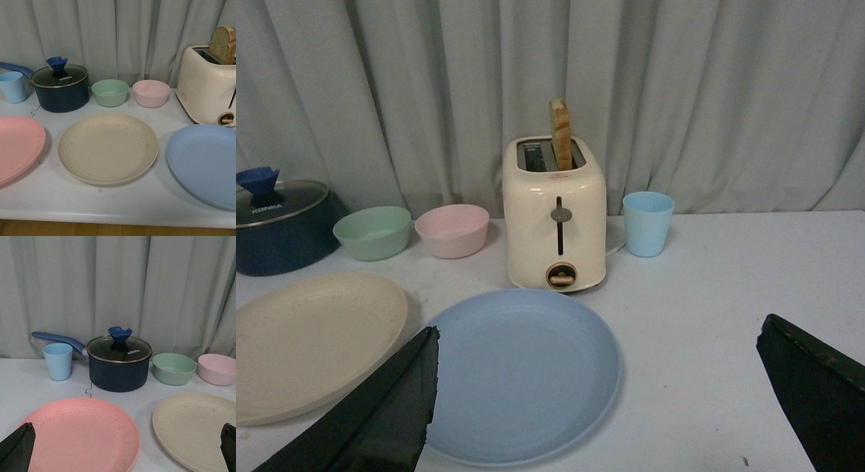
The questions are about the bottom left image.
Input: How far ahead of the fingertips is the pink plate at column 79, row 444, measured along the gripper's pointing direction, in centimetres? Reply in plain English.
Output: The axial distance from the jaws to the pink plate at column 79, row 444 is 22.7 centimetres.
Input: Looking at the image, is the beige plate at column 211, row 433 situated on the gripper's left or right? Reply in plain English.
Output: To grasp the beige plate at column 211, row 433, the jaws have to slide right.
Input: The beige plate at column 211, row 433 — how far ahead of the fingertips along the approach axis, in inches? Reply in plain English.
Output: Only counting the approach direction, the beige plate at column 211, row 433 is forward of the fingertip plane by 10.1 inches.
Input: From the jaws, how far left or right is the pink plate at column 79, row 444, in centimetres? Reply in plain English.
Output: For the fingers to line up with the pink plate at column 79, row 444, the hand should shift 5.0 centimetres left.
